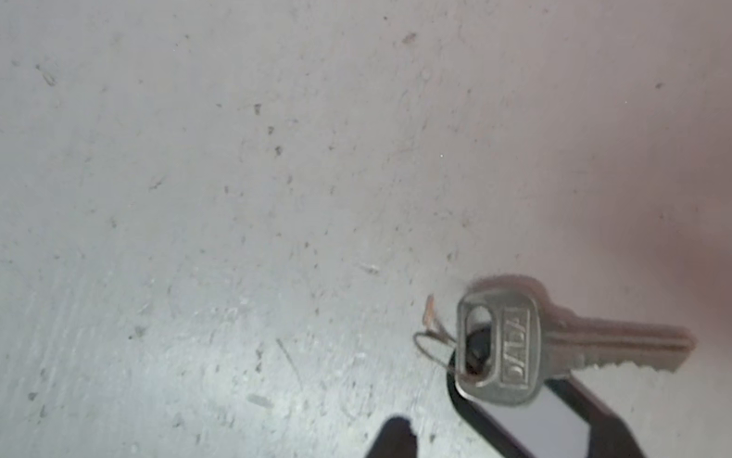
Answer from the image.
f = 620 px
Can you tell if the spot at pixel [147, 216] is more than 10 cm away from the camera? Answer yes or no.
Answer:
yes
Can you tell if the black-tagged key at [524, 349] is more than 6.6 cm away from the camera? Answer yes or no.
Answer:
yes
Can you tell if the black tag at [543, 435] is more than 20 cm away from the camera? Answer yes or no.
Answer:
no
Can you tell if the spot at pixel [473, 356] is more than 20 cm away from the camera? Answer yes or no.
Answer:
no
